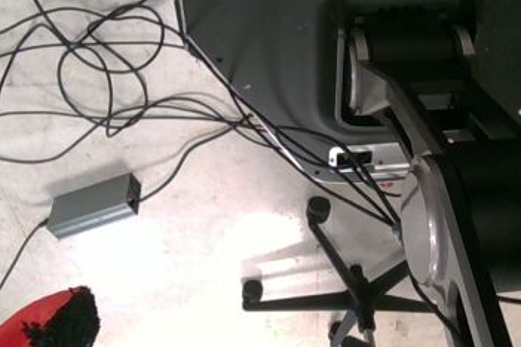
I want to know how far the small grey box is from the camera. I need it in m. Just the number.
1.31
The small grey box — real length? I need it in m. Just the number.
0.22
